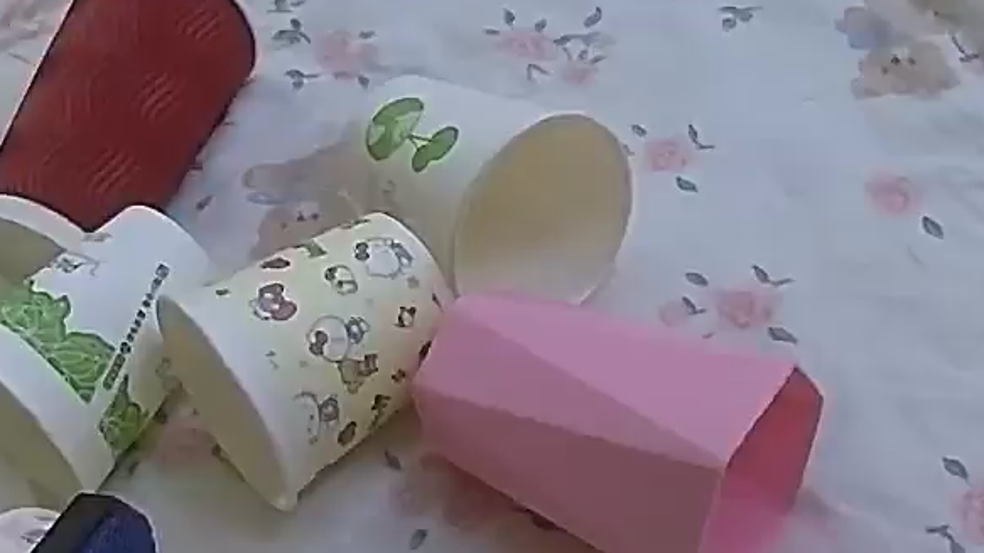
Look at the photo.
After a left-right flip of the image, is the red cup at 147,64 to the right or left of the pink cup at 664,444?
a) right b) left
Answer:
a) right
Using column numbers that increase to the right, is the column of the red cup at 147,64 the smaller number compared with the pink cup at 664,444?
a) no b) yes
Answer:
b) yes
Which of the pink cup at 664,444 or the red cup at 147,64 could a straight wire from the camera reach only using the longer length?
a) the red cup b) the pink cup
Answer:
a) the red cup
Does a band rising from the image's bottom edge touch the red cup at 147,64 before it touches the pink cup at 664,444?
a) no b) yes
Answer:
a) no
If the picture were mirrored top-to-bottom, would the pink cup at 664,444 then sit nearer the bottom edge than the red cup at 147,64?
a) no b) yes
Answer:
a) no
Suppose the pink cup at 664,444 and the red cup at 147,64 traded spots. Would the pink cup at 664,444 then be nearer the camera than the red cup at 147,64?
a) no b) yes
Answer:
a) no
